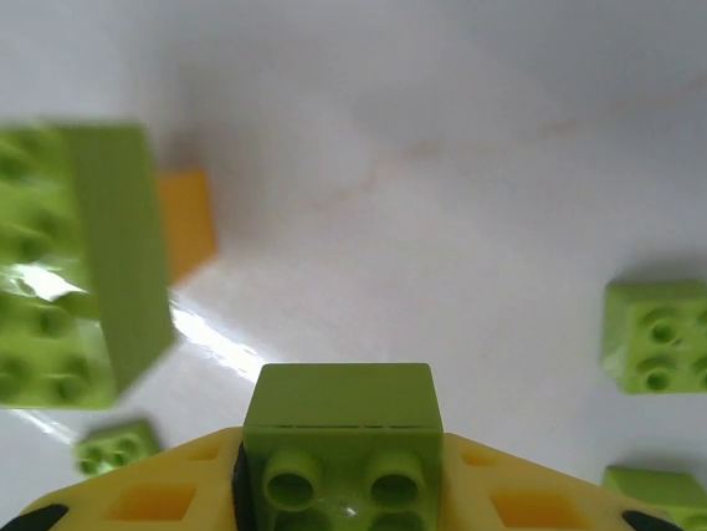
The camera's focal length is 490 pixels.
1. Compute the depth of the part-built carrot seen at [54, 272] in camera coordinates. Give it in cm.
9.9
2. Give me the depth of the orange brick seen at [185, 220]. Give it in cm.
15.3
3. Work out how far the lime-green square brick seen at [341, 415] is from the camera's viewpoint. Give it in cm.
7.8
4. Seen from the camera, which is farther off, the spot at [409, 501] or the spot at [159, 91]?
spot at [159, 91]
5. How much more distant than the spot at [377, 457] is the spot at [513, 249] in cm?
9.2
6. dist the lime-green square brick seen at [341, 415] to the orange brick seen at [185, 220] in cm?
9.8
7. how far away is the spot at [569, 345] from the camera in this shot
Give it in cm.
17.5
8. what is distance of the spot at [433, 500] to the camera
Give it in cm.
7.9
